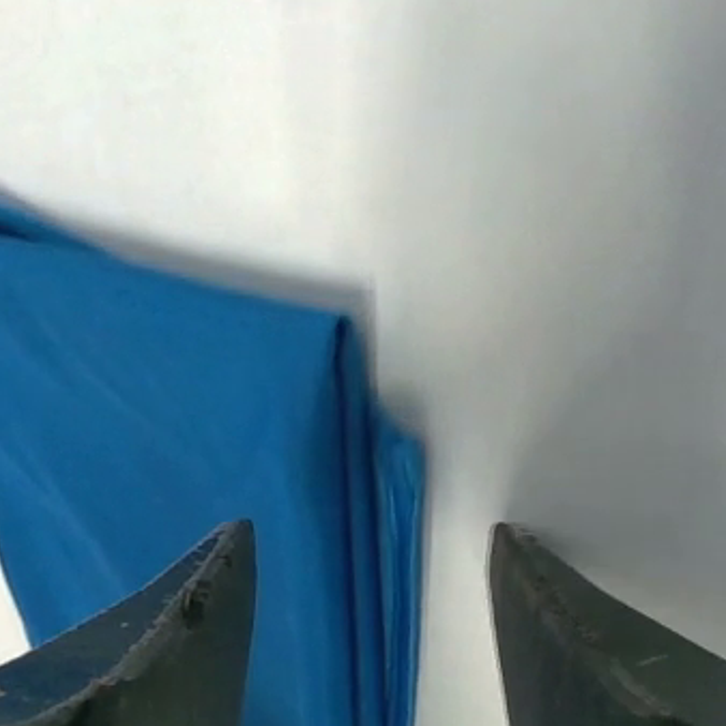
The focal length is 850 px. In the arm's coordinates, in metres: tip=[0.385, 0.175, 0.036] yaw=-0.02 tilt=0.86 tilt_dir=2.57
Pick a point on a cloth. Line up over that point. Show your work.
Cloth: at (134, 409)
Where the gripper would land: (461, 461)
Gap right in the image ≈ -0.101 m
Gap up in the image ≈ -0.018 m (measured in the arm's xy plane; from this camera angle, the point appears above the landing spot)
Image right, in the arm's axes = (cos(yaw), sin(yaw)) = (cos(-0.02), sin(-0.02)) = (1.000, -0.020)
Image up, in the arm's axes = (-sin(yaw), cos(yaw)) = (0.020, 1.000)
Move = gap right × image right + gap up × image up = -0.101 × (1.000, -0.020) + (-0.018) × (0.020, 1.000) = (-0.101, -0.016) m
Goal = tip + move = (0.385, 0.175) + (-0.101, -0.016) = (0.284, 0.159) m
Distance to move = √((-0.101)² + (-0.016)²) = 0.102 m
Lined up already (within 0.02 m)? 0.102 ≥ 0.02, so no
